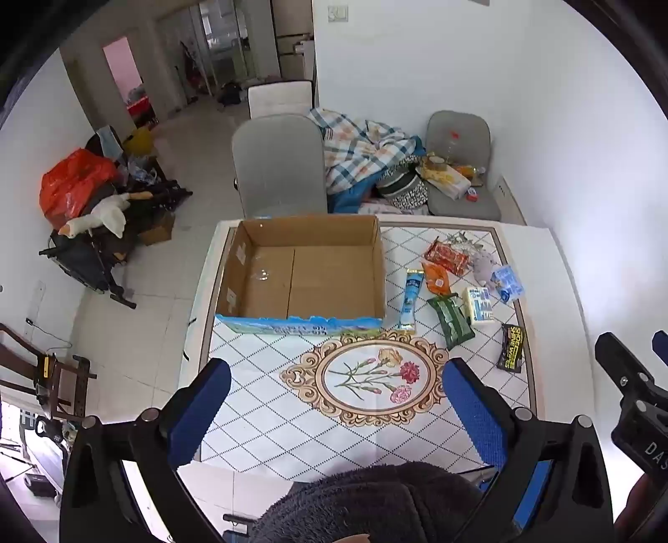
Operator: In this image, is point 338,397 over 20 cm away from the camera?
Robot: Yep
Operator: Find the distance between point 437,343 and the camera. Answer in centimeters.
Robot: Approximately 53.3 cm
Operator: What is the true 3D distance from point 338,397 to point 425,280? Answer in centimeters.
Robot: Approximately 34.3 cm
